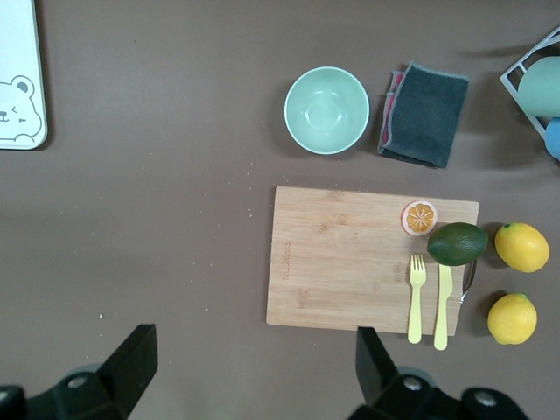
To fit around the blue bowl seen at (x=327, y=105), the fingers should spread 120 millimetres.
